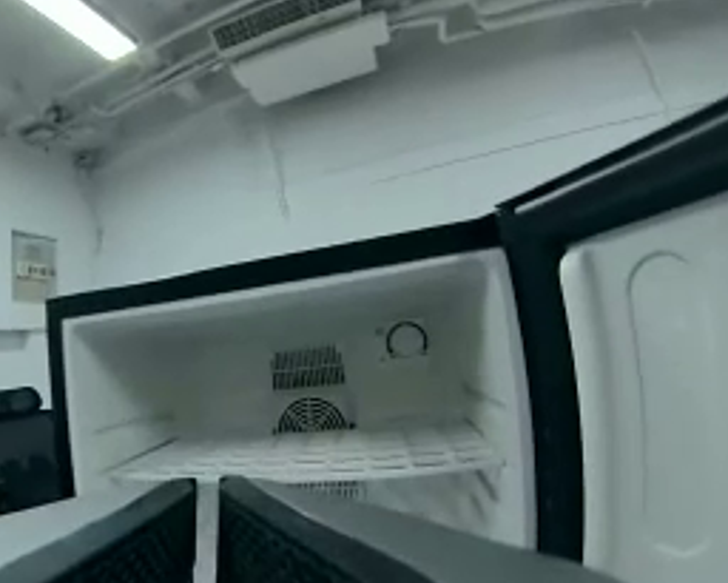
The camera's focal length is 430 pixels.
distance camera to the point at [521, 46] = 2.71 m
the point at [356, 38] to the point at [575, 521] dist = 2.68 m
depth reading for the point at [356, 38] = 2.38 m
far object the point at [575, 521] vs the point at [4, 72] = the point at [4, 72]
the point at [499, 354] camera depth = 0.33 m
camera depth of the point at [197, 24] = 2.01 m
